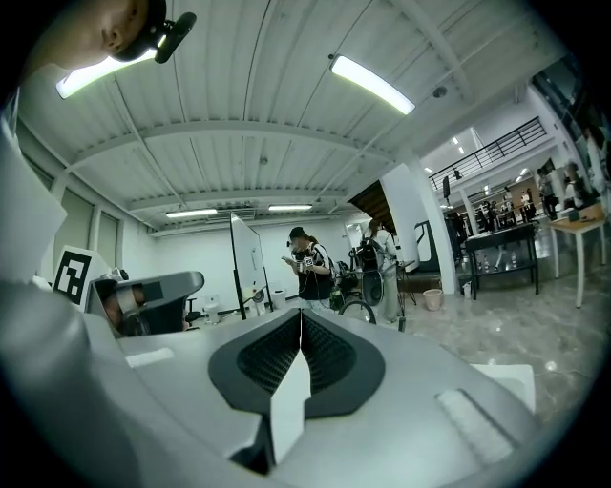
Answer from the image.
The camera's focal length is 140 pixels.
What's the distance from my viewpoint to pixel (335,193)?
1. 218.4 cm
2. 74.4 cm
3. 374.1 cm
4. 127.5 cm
3
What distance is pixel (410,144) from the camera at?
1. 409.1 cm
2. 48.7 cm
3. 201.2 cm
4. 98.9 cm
3
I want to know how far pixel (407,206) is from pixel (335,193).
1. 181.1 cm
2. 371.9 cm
1
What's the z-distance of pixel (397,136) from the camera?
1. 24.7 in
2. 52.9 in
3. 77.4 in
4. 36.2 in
3
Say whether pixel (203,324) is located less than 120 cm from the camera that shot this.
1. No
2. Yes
1
